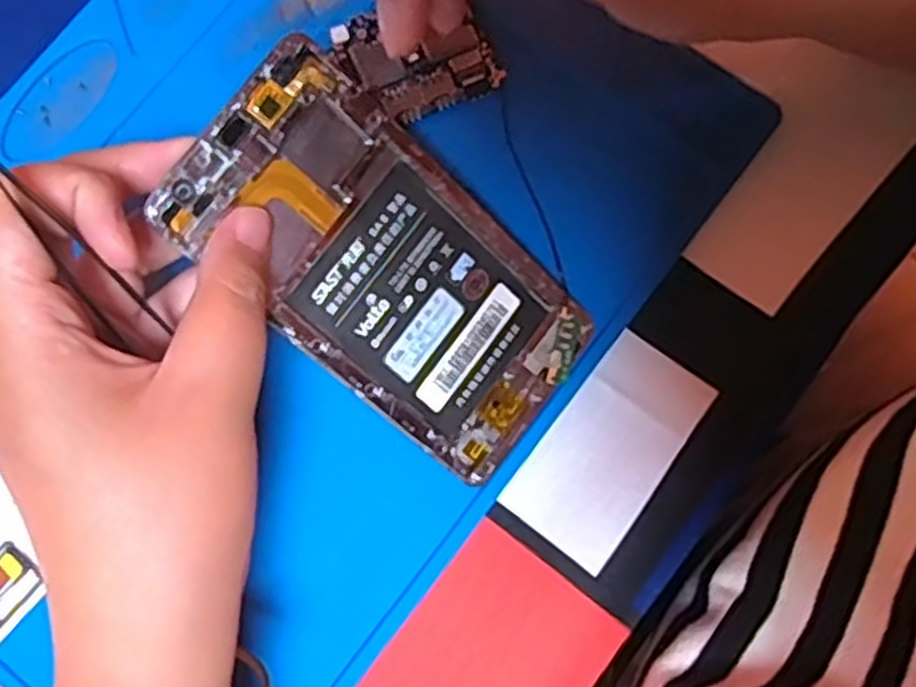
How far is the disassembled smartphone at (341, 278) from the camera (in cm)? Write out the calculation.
Opposite edges: (248, 77), (586, 345)
Real size parallel to the image plane ~ 13.2 cm
Size in the image = sqrt((586 - 248)**2 + (345 - 77)**2) = 431 px
Focal length ~ 840 px
Distance = focal length * real size / size in the image = 840 * 13.2 / 431 = 25.7 cm
